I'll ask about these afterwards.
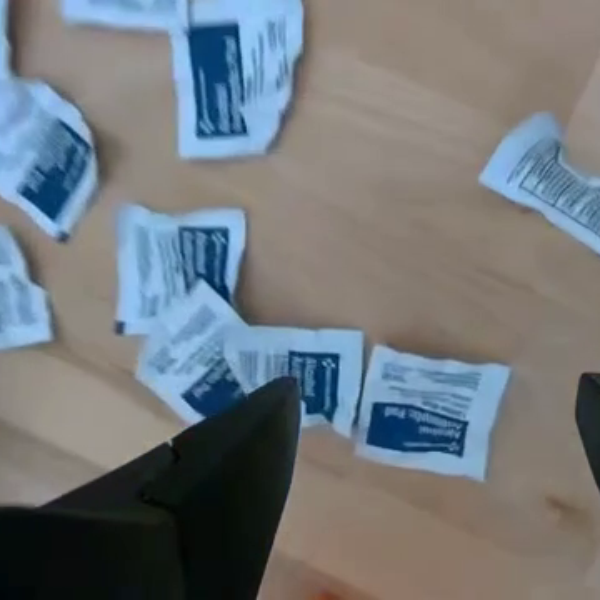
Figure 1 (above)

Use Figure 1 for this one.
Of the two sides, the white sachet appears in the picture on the right.
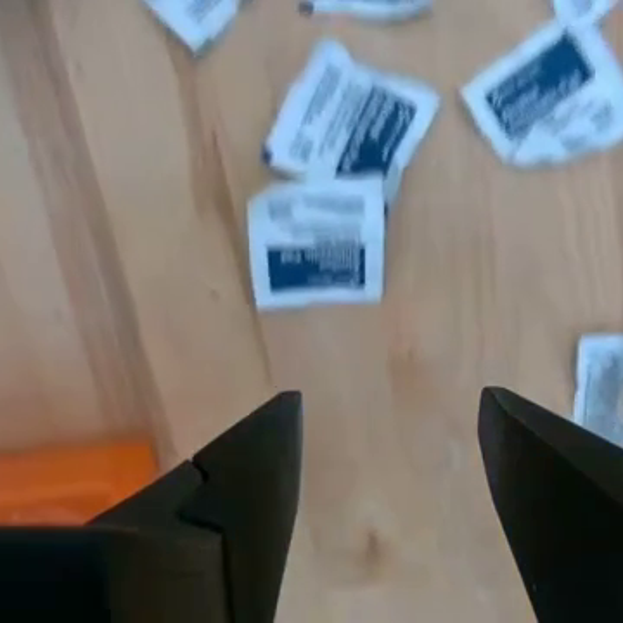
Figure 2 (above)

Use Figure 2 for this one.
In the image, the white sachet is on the right.
